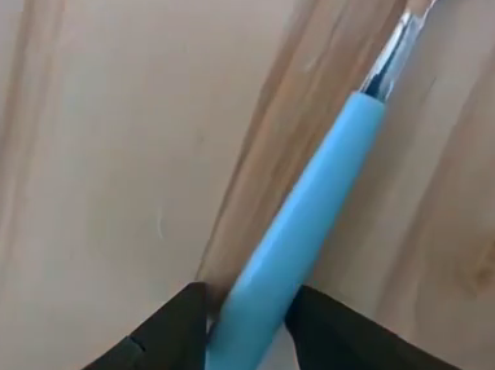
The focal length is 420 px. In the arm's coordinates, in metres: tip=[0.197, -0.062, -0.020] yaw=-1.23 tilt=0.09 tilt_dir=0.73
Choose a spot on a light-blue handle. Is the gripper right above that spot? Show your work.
Light-blue handle: at (294, 237)
Spot straight below the gripper: (252, 300)
Offset right in the image ≈ 0.008 m
Offset up in the image ≈ 0.020 m
Image right, in the arm's axes = (cos(yaw), sin(yaw)) = (cos(-1.23), sin(-1.23)) = (0.334, -0.942)
Image up, in the arm's axes = (-sin(yaw), cos(yaw)) = (0.942, 0.334)
Move = offset right × image right + offset up × image up = 0.008 × (0.334, -0.942) + 0.020 × (0.942, 0.334) = (0.022, -0.001) m
New position = tip + move = (0.197, -0.062) + (0.022, -0.001) = (0.219, -0.063) m
Distance to move = √(0.022² + (-0.001)²) = 0.022 m
Lined up (within 0.02 m)? 0.022 ≥ 0.02, so no
